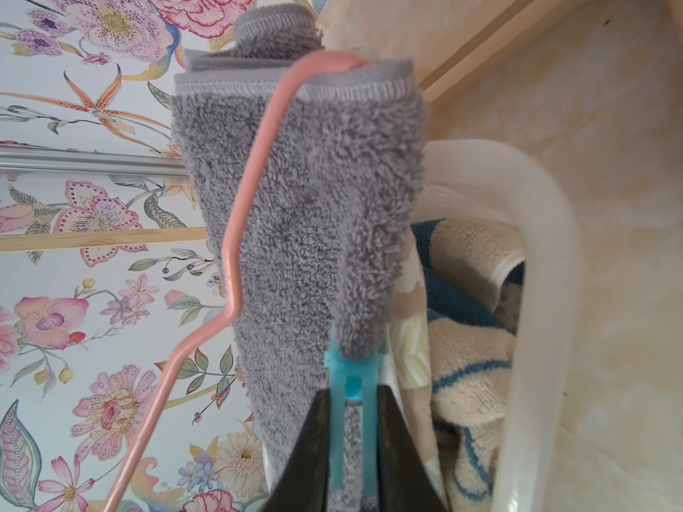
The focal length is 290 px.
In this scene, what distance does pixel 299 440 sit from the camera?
0.073m

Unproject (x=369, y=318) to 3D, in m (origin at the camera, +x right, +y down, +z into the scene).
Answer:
(0.009, 0.018, 0.089)

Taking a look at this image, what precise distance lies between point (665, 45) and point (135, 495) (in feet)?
2.857

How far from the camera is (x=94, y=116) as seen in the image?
0.487 m

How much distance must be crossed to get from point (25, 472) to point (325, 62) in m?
0.782

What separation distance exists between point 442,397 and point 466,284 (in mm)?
70

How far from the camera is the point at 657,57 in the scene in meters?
0.120

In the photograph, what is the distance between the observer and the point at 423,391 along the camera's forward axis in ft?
0.406

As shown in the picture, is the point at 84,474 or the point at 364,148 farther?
the point at 84,474

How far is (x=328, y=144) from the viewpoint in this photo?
0.252 feet

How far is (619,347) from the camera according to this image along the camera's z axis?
0.142 meters

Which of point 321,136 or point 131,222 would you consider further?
point 131,222

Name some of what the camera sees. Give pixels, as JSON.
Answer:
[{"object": "teal pin", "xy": [353, 381]}]

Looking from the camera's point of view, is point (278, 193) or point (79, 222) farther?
point (79, 222)

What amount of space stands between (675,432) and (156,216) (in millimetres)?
791

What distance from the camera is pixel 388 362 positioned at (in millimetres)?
118

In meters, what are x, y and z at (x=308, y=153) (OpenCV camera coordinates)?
(-0.010, -0.030, 0.089)

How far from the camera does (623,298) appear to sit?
139 mm
